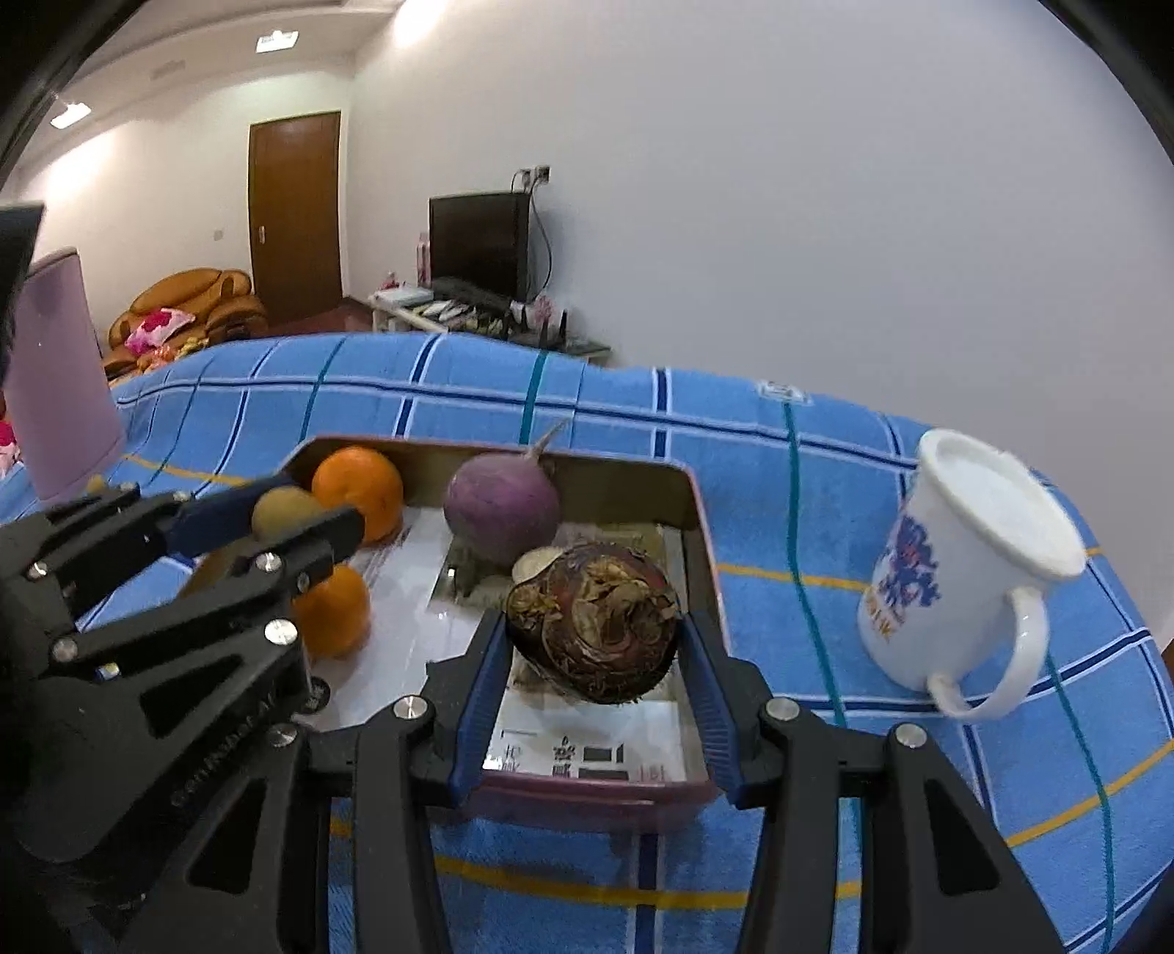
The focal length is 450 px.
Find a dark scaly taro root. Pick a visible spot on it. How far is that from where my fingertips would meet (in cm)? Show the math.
Where the fingertips would meet: at (595, 630), depth ≈ 12.9 cm
Dark scaly taro root: at (593, 621), depth ≈ 10.4 cm
Forward = object depth - fingertip depth = 10.4 - 12.9 = -2.5 cm
Right of the fingertips ≈ -0.1 cm
Down from the fingertips ≈ -0.9 cm
Distance = sqrt(forward^2 + right^2 + down^2) = sqrt((-2.5)^2 + (-0.1)^2 + (-0.9)^2) = 2.7 cm
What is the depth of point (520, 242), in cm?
143.4
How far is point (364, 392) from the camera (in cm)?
25.9
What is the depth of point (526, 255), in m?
1.478
